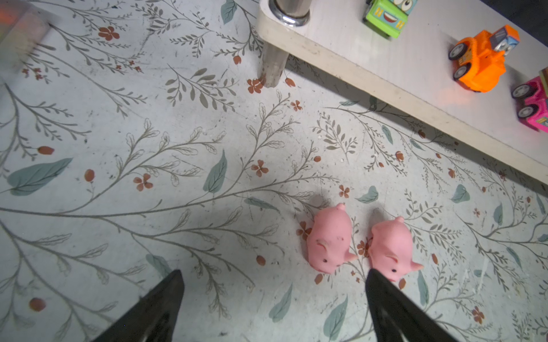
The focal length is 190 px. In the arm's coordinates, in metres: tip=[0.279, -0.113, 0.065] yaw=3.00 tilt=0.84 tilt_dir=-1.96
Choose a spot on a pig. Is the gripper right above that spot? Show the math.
Pig: pixel (330, 238)
Going straight down, the gripper lands at: (252, 269)
Gap right in the picture ≈ 0.052 m
Gap up in the picture ≈ 0.020 m
Picture right, in the arm's axes = (cos(yaw), sin(yaw)) = (cos(3.00), sin(3.00)) = (-0.990, 0.141)
Picture up, in the arm's axes = (-sin(yaw), cos(yaw)) = (-0.141, -0.990)
Move = gap right × picture right + gap up × picture up = 0.052 × (-0.990, 0.141) + 0.020 × (-0.141, -0.990) = (-0.054, -0.012) m
New position = tip + move = (0.279, -0.113) + (-0.054, -0.012) = (0.225, -0.125) m
Distance to move = √((-0.054)² + (-0.012)²) = 0.055 m
Lined up (within 0.02 m)? 0.055 ≥ 0.02, so no
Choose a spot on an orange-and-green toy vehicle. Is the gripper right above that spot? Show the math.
Orange-and-green toy vehicle: pixel (478, 54)
Going straight down, the gripper lands at: (252, 269)
Gap right in the picture ≈ 0.167 m
Gap up in the picture ≈ 0.154 m
Picture right, in the arm's axes = (cos(yaw), sin(yaw)) = (cos(3.00), sin(3.00)) = (-0.990, 0.141)
Picture up, in the arm's axes = (-sin(yaw), cos(yaw)) = (-0.141, -0.990)
Move = gap right × picture right + gap up × picture up = 0.167 × (-0.990, 0.141) + 0.154 × (-0.141, -0.990) = (-0.187, -0.129) m
New position = tip + move = (0.279, -0.113) + (-0.187, -0.129) = (0.092, -0.242) m
Distance to move = √((-0.187)² + (-0.129)²) = 0.227 m
Lined up (within 0.02 m)? 0.227 ≥ 0.02, so no
